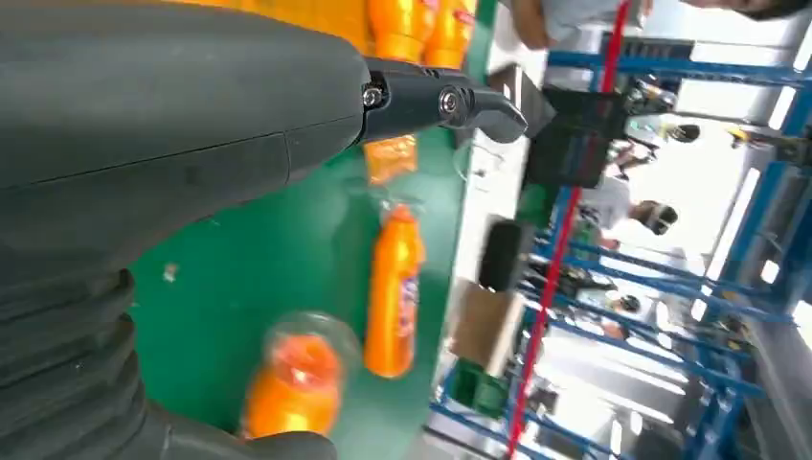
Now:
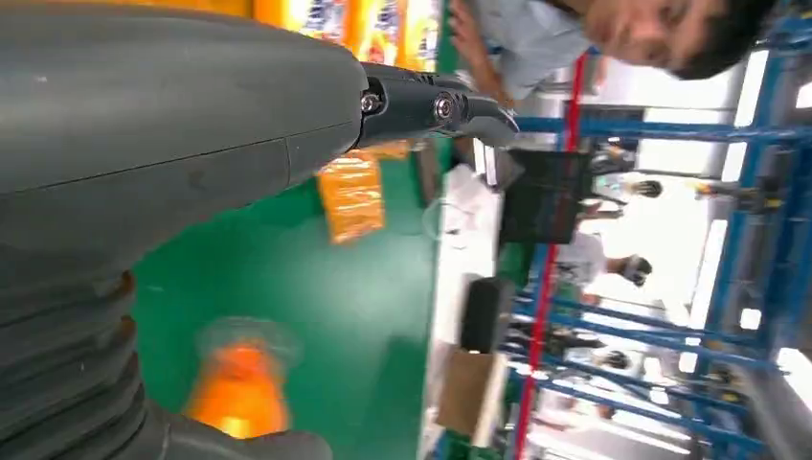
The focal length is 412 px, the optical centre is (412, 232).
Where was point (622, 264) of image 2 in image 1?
[647, 212]
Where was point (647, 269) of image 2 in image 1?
[672, 218]
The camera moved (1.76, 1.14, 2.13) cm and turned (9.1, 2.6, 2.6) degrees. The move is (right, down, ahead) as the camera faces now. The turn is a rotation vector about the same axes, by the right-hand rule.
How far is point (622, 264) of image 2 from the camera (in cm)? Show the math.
Same point in image 1: (647, 212)
Lens distortion: small
Without the rotation = (647, 212) rotated by (-9.1, -2.6, -2.6) degrees = (624, 267)
Shift in y = 267 − 264 = 3 px, too small to triangulate
Depth ≈ 244.8 cm
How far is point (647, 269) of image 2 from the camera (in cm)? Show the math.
Same point in image 1: (672, 218)
Lens distortion: small
Without the rotation = (672, 218) rotated by (-9.1, -2.6, -2.6) degrees = (648, 272)
Shift in y = 272 − 269 = 3 px, too small to triangulate
Depth ≈ 240.4 cm
